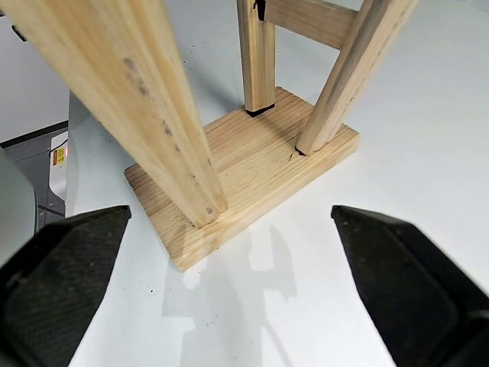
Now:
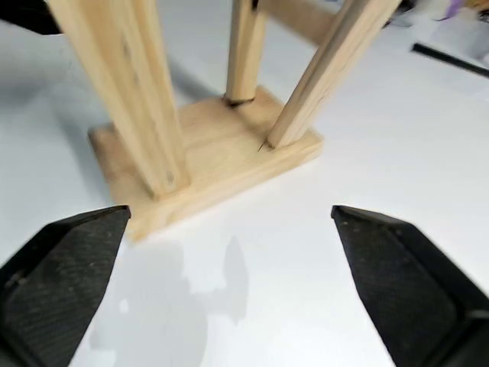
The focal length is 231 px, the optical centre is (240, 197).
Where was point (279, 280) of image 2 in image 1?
hidden
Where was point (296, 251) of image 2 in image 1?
hidden
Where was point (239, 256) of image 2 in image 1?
[327, 232]
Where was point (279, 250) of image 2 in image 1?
hidden
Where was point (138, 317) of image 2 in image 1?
[236, 264]
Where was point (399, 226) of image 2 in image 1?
on the gripper
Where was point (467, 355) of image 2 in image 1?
on the gripper
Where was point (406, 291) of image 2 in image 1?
on the gripper
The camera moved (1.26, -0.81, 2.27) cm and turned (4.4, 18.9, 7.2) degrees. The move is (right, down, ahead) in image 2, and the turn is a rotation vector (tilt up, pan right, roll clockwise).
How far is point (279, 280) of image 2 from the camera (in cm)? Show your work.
Same point in image 1: hidden, so can't triangulate
Depth ≈ 19.6 cm
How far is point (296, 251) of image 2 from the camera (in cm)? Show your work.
Same point in image 1: hidden, so can't triangulate
Depth ≈ 21.5 cm
